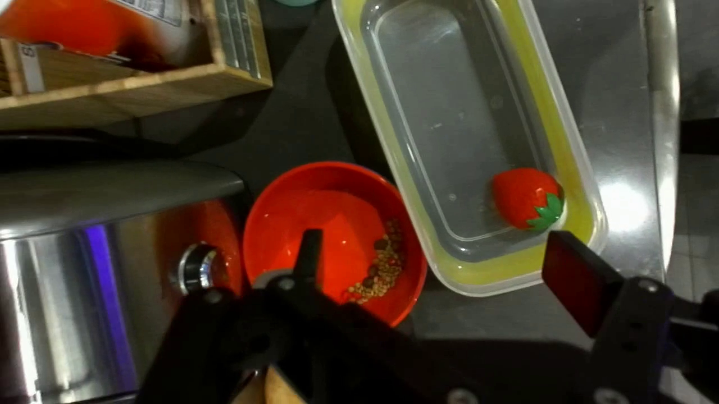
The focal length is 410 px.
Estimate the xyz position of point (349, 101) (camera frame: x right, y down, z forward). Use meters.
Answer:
(-0.009, -0.086, 0.349)

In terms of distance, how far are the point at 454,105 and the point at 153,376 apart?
0.969 feet

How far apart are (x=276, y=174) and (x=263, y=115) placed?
0.175 ft

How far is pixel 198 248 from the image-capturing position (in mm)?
288

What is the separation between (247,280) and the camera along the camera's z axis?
35.3cm

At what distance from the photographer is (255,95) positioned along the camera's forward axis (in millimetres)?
365

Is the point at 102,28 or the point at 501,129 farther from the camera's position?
the point at 501,129

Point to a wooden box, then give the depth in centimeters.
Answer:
[242,78], 30.8 centimeters

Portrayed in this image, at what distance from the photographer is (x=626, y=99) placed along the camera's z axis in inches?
11.77

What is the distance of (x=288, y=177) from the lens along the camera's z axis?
0.33 meters

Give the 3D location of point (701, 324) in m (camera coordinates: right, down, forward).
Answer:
(0.091, 0.032, 0.110)

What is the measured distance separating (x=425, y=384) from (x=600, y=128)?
29.9 cm

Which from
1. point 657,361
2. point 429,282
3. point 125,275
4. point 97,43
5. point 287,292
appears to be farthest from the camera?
point 429,282

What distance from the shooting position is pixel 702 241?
3.418ft

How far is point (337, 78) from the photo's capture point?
34.8 centimetres

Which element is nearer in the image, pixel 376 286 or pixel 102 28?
pixel 102 28

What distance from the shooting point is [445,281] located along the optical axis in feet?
0.92

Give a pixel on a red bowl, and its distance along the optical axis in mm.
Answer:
(314, 219), 365 mm

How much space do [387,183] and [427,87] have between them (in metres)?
0.09
